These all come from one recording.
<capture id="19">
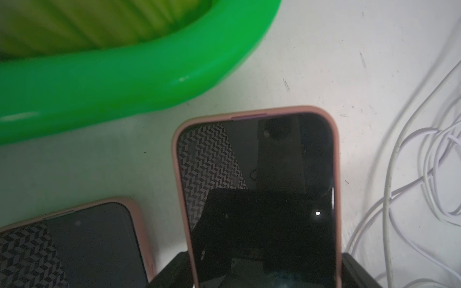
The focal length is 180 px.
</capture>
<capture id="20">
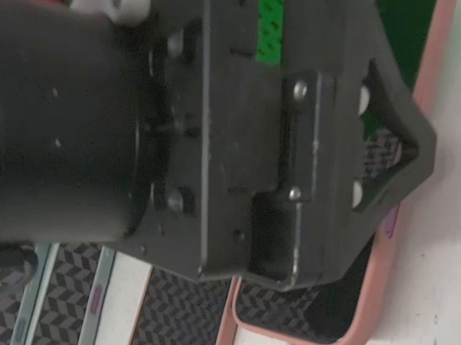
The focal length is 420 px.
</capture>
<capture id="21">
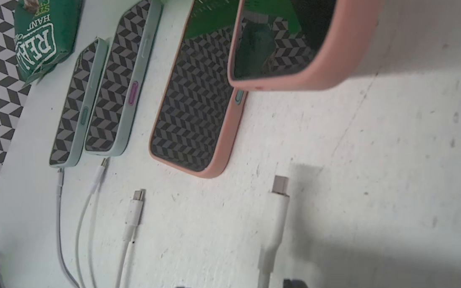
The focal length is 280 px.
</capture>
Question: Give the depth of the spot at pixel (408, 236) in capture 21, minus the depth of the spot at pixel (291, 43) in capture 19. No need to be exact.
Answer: -7 centimetres

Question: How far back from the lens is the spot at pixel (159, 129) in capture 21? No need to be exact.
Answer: about 18 centimetres

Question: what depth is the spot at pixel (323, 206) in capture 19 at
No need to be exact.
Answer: about 8 centimetres

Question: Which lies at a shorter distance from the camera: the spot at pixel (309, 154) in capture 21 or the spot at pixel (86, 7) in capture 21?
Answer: the spot at pixel (309, 154) in capture 21

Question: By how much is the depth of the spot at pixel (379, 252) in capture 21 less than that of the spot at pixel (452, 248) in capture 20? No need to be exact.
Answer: 6 centimetres

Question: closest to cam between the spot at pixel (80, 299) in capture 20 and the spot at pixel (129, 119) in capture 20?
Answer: the spot at pixel (129, 119) in capture 20

